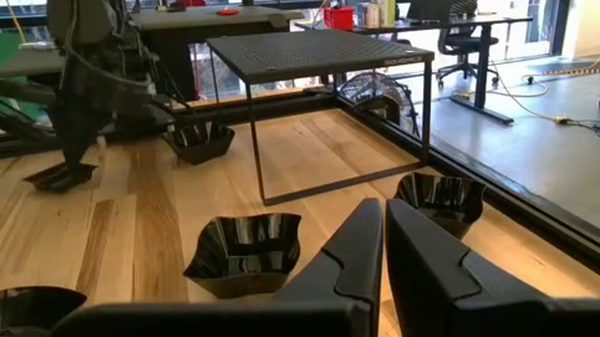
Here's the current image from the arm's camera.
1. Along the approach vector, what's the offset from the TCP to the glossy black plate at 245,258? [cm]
20.4 cm
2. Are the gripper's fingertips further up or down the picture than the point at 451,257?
up
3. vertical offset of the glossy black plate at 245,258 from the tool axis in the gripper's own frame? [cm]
16.4 cm down
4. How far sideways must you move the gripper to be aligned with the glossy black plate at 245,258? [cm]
10.2 cm to the left
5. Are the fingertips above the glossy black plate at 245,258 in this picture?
yes
